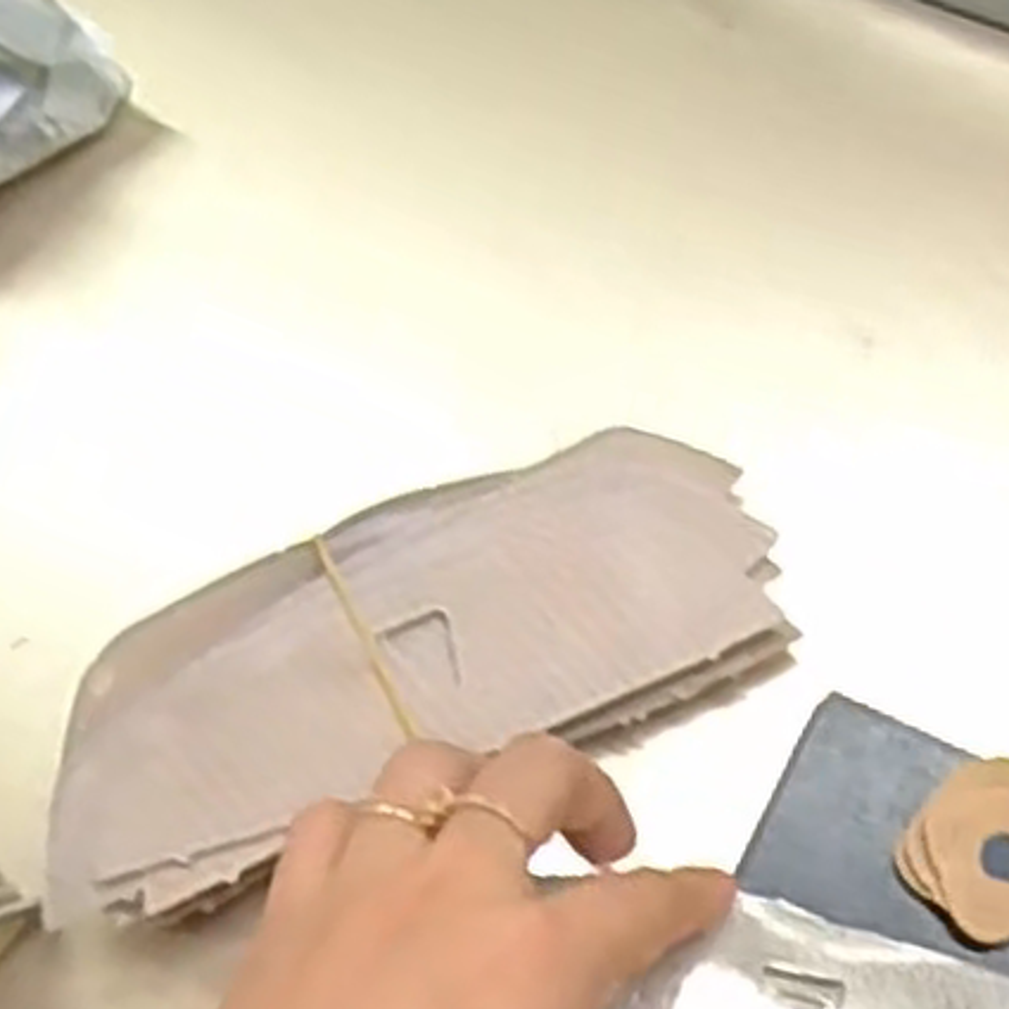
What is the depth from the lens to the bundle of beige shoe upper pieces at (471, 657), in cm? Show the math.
Edges: (47, 840), (770, 527)
Real span across the line of sight ≈ 20.5 cm
Span in the image = √((770 − 47)² + (840 − 527)²) = 788 px
Focal length ≈ 1630 px
Depth = focal length × real span / span in the image = 1630 × 20.5 / 788 = 42.4 cm
